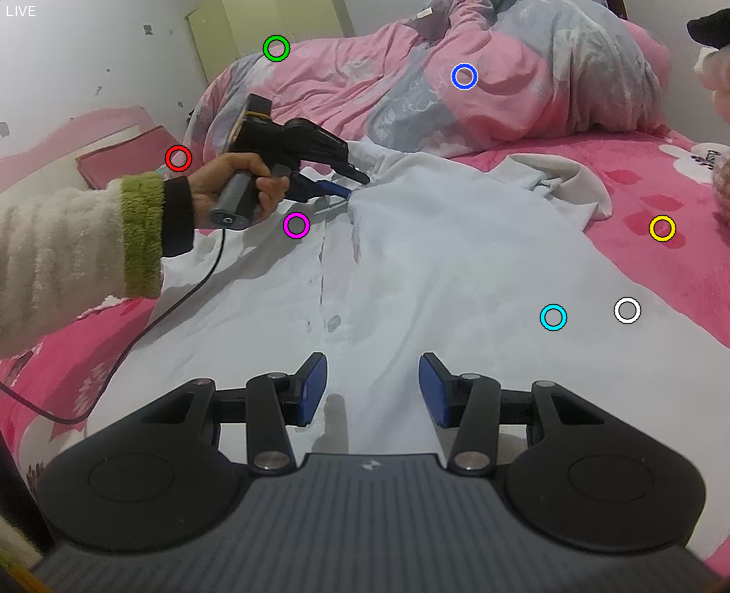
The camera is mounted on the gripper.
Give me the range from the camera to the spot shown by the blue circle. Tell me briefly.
Around 0.452 meters.
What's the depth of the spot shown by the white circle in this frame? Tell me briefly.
Maybe 0.155 meters.
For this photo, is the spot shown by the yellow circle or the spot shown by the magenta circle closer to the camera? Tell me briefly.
Closer: the spot shown by the yellow circle
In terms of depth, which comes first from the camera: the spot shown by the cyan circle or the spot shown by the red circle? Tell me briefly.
It's the spot shown by the cyan circle.
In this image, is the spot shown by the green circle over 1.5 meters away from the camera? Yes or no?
No.
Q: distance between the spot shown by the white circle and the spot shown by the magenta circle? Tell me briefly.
My estimate is 0.340 meters.
